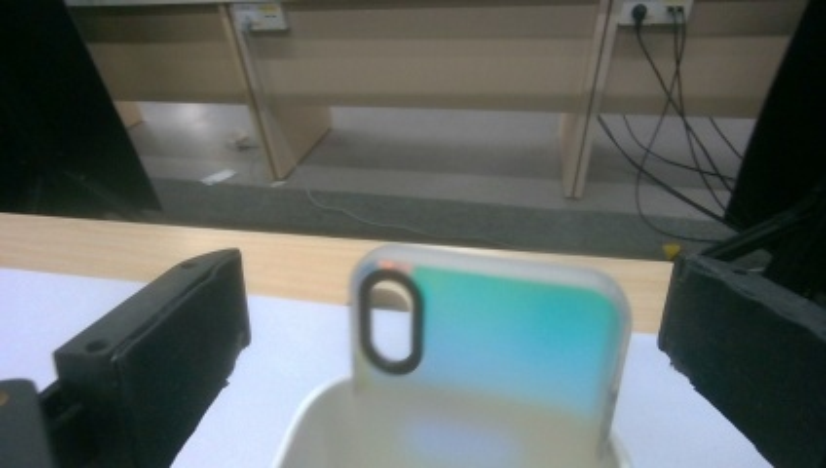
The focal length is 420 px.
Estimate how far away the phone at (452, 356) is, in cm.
11.6
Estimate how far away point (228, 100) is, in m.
1.60
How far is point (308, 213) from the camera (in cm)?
158.7
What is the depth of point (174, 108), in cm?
256.8
